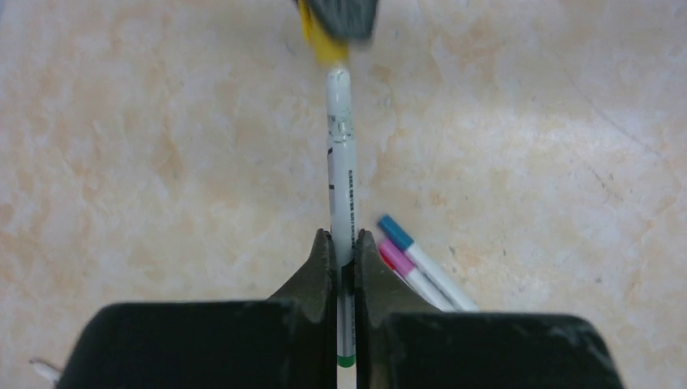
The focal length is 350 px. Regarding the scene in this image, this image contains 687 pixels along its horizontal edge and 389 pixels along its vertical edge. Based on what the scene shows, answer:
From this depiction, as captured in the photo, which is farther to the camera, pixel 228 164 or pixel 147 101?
pixel 147 101

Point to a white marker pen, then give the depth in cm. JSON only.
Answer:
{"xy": [341, 178], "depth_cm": 12.0}

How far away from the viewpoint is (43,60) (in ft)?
1.176

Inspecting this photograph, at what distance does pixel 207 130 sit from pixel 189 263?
0.392 ft

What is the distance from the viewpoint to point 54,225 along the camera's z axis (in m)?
0.339

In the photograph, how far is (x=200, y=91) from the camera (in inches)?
12.58

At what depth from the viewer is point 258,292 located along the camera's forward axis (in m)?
0.293

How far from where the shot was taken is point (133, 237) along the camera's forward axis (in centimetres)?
32.0

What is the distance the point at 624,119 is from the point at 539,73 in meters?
0.067

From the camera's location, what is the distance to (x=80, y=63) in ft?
1.145

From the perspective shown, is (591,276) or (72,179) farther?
(72,179)

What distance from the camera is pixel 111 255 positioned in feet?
1.061

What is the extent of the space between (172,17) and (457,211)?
12.52 inches

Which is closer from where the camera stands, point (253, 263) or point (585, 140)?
point (585, 140)

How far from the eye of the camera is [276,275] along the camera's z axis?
29.1cm

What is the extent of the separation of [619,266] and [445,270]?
11.9 centimetres

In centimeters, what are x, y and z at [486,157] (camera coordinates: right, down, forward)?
(10.5, -2.8, 26.7)

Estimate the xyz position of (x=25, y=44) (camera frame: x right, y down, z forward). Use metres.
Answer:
(-0.340, -0.158, 0.365)
